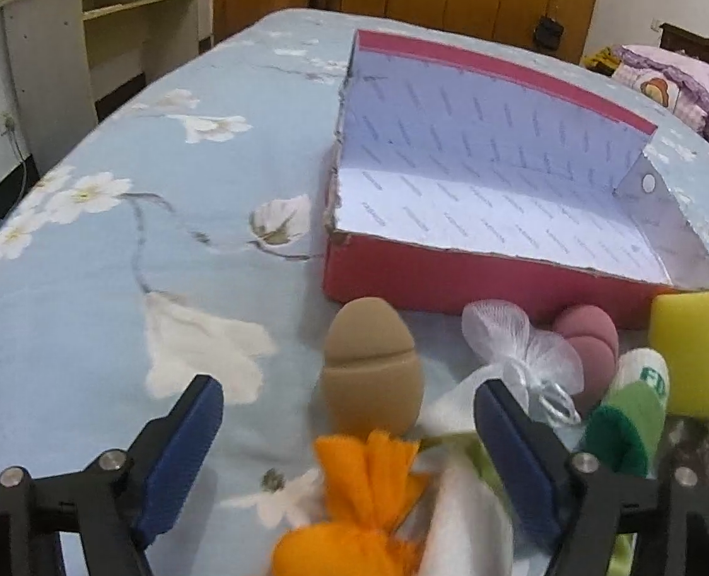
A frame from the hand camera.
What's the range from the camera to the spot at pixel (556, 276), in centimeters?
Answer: 16.4 cm
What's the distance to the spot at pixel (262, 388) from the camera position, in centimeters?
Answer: 15.3 cm
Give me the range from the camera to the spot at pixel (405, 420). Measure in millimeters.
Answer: 135 mm
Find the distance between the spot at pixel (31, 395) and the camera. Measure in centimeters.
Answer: 12.3 cm
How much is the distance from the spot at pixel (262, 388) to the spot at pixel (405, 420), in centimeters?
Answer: 6.0 cm
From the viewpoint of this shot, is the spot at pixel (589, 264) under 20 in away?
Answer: yes
